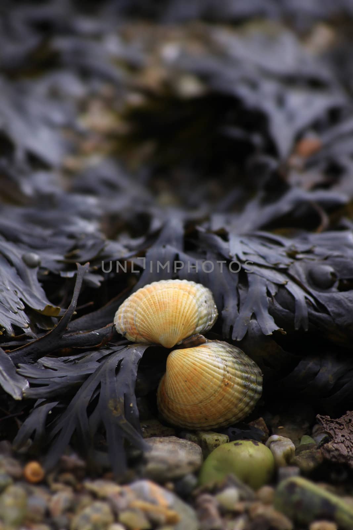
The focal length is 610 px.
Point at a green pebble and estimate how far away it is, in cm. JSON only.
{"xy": [239, 463], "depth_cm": 19.1}
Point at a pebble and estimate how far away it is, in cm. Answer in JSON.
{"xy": [171, 458], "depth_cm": 19.0}
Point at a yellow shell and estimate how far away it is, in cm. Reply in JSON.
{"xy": [166, 312], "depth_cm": 21.9}
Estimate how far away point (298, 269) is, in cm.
25.0
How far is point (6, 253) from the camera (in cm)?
26.4
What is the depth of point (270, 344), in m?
0.226
